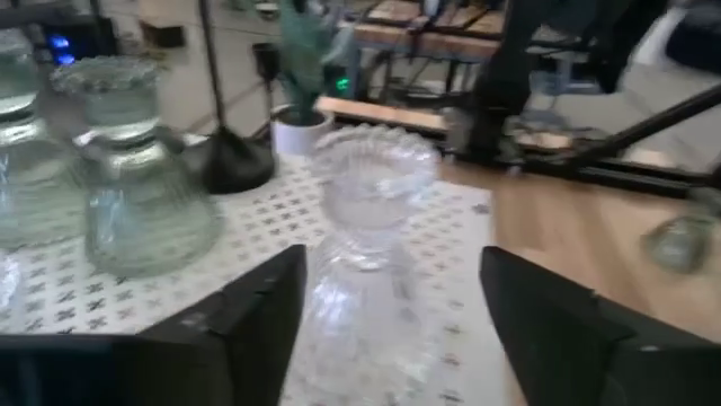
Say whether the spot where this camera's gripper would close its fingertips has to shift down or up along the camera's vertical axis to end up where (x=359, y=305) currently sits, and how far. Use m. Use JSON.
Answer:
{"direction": "down", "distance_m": 0.025}

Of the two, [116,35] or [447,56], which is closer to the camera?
[447,56]

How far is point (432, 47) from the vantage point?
1495 mm

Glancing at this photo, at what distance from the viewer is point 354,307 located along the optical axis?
16.1 centimetres

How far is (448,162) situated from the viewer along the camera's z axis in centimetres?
62.4

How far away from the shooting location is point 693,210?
0.432m

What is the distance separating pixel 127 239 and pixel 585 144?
65.9 centimetres

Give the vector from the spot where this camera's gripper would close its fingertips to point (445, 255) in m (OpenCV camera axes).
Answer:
(0.037, 0.009, 0.100)

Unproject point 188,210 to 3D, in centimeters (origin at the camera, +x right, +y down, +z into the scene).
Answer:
(-9.4, 0.2, 19.7)

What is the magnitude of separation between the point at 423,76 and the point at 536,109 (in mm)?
890

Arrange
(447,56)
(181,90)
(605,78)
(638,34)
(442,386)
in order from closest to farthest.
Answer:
(442,386) → (447,56) → (638,34) → (605,78) → (181,90)

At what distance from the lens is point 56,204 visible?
0.640 ft

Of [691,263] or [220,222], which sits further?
[691,263]

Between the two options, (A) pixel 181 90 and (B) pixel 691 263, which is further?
(A) pixel 181 90

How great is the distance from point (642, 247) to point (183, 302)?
0.545 meters

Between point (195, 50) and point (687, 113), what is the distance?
3.811m

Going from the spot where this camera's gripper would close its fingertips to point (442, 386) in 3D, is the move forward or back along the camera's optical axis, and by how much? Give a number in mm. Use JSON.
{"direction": "forward", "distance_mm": 38}

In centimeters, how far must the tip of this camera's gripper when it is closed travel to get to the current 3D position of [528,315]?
4.0

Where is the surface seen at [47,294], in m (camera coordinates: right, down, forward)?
(-0.146, 0.041, 0.167)

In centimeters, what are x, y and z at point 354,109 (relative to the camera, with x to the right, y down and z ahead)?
(-1.8, -19.5, 73.9)

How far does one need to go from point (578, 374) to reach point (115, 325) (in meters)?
0.175

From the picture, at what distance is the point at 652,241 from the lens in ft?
1.524

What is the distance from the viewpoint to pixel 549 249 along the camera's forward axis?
0.458 metres

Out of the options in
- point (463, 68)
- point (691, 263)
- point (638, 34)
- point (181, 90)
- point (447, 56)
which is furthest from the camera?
point (181, 90)

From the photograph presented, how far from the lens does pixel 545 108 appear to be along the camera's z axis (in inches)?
104.41

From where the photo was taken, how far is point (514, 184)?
58.1 centimetres

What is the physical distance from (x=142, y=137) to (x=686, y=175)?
76.7cm
